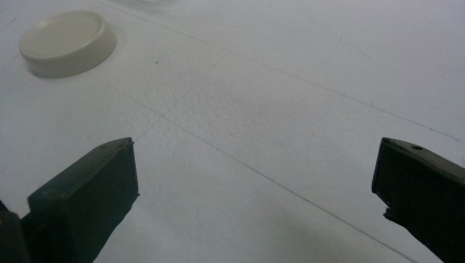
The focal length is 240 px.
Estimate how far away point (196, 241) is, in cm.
13.4
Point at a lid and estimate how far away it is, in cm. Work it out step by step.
Position in the image: (68, 43)
Edge pixels: (29, 63), (107, 24)
Apparent size = √((107 − 29)² + (63 − 24)²) = 87 px
Actual size ≈ 7.7 cm
Distance from the camera = focal length × actual size ÷ apparent size = 240 × 7.7 ÷ 87 = 21.2 cm
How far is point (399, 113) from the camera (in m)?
0.174
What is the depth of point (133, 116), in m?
0.190
